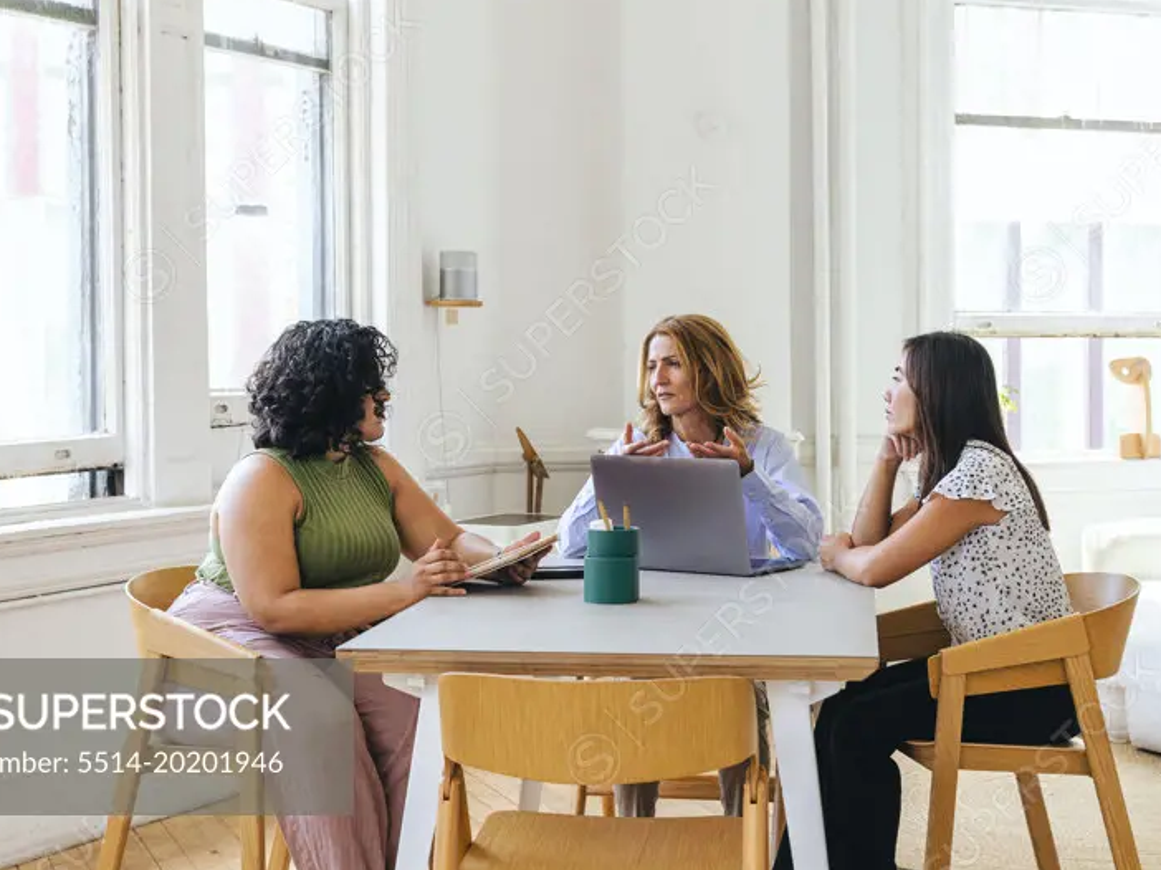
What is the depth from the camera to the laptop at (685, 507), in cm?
269.5
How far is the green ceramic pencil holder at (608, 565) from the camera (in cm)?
243.0
